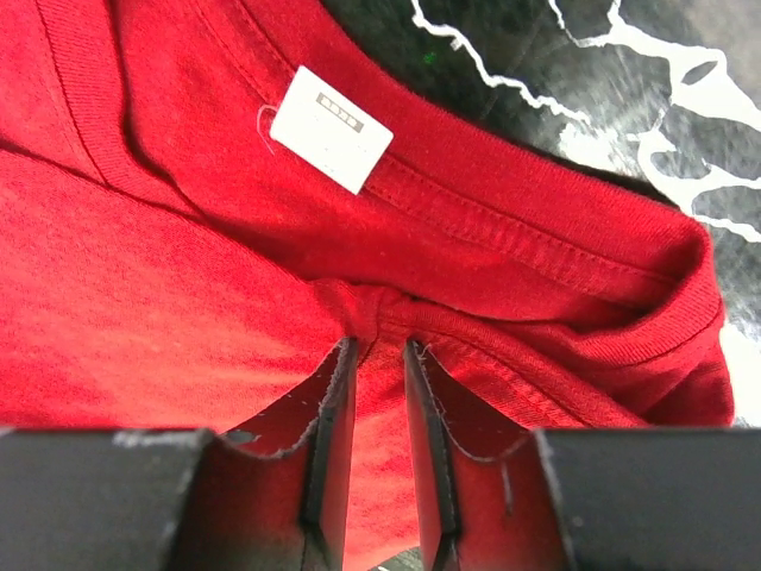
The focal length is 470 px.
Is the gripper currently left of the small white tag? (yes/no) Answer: No
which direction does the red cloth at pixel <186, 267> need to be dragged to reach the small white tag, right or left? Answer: right
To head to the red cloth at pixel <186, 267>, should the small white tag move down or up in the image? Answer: down
